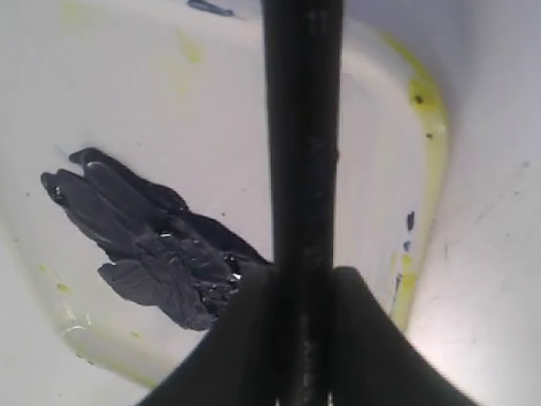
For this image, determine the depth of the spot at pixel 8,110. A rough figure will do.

23 cm

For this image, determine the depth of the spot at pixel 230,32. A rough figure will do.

14 cm

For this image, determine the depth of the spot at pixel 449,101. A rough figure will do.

13 cm

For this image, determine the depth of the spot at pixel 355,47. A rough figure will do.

12 cm

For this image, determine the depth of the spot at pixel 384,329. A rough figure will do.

9 cm

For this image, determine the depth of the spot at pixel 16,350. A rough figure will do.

46 cm

